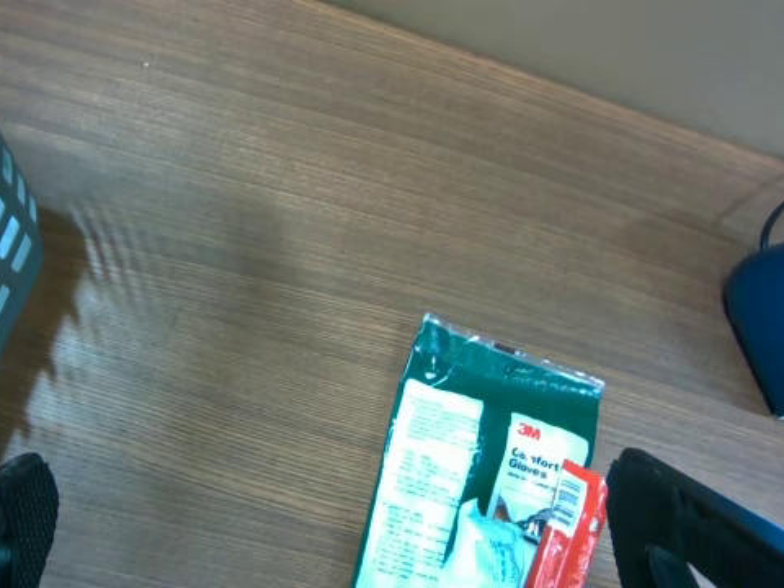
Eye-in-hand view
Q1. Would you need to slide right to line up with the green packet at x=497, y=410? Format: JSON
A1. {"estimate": true}

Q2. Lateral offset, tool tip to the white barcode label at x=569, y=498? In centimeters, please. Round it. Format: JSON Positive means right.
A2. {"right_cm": 15}

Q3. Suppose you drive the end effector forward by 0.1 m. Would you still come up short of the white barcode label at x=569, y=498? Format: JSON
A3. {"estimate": true}

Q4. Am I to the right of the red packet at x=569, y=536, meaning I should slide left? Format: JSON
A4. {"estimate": false}

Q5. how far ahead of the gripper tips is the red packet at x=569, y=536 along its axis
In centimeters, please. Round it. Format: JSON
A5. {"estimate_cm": 16}

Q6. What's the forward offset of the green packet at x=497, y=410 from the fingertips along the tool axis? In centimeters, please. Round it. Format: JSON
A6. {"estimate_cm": 21}

